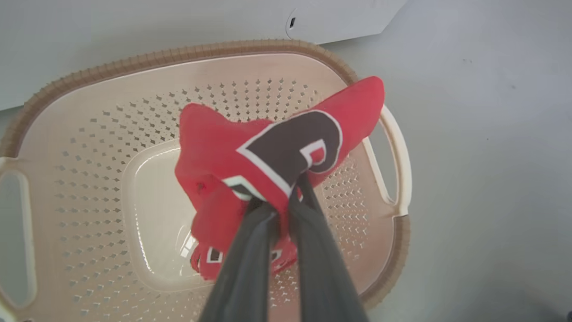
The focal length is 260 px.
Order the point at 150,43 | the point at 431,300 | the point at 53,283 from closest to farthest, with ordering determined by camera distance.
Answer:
the point at 53,283 → the point at 150,43 → the point at 431,300

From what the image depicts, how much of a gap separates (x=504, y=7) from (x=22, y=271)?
0.800m

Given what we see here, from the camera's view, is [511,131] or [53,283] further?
[511,131]

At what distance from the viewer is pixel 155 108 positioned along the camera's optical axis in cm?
27.2

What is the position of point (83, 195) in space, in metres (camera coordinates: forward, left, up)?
(0.264, 0.210, -0.036)

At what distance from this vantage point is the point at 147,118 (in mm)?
283

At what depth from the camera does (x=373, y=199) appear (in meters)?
0.236

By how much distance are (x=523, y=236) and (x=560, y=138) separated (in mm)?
201

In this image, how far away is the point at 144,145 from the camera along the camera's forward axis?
0.330 meters

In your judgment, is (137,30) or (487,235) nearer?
(137,30)

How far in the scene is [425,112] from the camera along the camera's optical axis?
0.408 m

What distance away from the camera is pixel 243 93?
11.05 inches

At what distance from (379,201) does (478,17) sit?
0.484 metres

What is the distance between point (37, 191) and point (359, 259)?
11.19 inches

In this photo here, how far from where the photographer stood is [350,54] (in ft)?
1.359

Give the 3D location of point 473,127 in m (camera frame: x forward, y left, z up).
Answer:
(0.412, -0.308, 0.056)

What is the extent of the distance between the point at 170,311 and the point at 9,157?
19.7 centimetres

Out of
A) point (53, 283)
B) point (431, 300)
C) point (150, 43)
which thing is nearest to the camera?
point (53, 283)

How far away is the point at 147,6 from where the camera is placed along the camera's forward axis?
0.227 meters

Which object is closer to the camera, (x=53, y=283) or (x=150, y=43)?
(x=53, y=283)

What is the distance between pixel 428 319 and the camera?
1.131 ft

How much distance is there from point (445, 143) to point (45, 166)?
498 mm

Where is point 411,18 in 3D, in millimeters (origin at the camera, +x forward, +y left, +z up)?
(448, -225, 256)
